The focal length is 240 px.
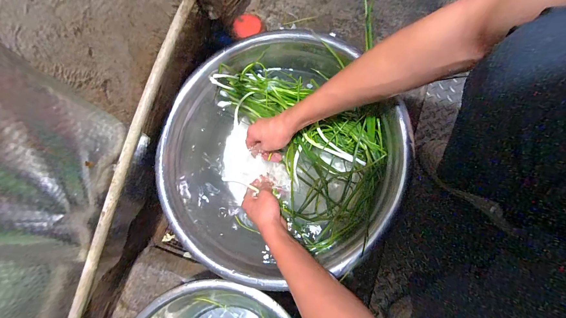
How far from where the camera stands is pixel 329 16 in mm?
674

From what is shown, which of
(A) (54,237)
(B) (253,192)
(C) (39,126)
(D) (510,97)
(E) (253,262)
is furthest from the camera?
(B) (253,192)

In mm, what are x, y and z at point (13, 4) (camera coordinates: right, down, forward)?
(-259, -149, 235)

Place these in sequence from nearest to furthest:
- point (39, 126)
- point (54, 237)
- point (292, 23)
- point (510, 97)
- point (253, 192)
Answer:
1. point (510, 97)
2. point (39, 126)
3. point (54, 237)
4. point (253, 192)
5. point (292, 23)

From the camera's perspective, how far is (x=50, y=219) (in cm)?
34.5

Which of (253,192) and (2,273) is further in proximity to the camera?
(253,192)

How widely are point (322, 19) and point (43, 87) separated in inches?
24.65

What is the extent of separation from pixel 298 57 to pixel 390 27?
1.066 ft

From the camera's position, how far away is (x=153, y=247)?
60.5 centimetres

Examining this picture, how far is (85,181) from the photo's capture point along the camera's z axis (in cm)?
38.2

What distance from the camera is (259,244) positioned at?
49.3 cm

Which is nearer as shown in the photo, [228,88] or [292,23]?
[228,88]

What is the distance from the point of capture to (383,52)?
31.0cm

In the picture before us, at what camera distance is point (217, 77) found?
0.532 meters

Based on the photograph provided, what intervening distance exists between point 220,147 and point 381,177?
339mm

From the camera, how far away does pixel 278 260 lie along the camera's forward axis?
376 mm

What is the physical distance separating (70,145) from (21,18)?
0.499ft

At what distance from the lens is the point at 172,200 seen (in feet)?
1.591

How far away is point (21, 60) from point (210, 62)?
29.9 centimetres

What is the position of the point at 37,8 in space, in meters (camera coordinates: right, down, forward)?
(-0.252, -0.155, 0.251)

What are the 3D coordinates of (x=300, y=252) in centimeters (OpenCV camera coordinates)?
(2.8, 14.6, 38.4)

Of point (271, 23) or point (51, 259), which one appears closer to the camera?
point (51, 259)

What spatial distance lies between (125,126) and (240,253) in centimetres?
31.1
